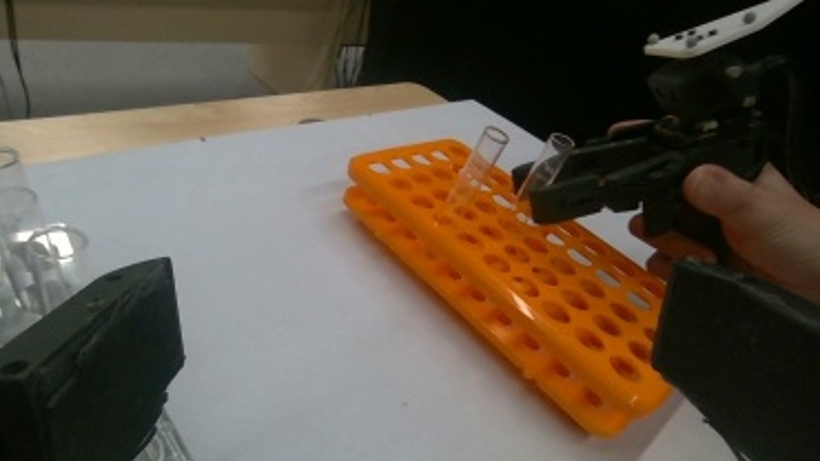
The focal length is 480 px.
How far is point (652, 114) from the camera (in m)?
1.035
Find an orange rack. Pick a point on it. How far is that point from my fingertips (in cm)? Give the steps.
Where the fingertips would meet: at (408, 274), depth ≈ 11.2 cm
Orange rack: at (550, 293), depth ≈ 28.3 cm
Ahead = object depth - fingertip depth = 28.3 - 11.2 = 17.1 cm
Right of the fingertips ≈ 9.9 cm
Down from the fingertips ≈ 1.4 cm
Total distance = √(ahead² + right² + down²) = √(17.1² + 9.9² + 1.4²) = 19.8 cm
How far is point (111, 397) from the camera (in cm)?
6.9
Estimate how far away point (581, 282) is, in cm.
30.2
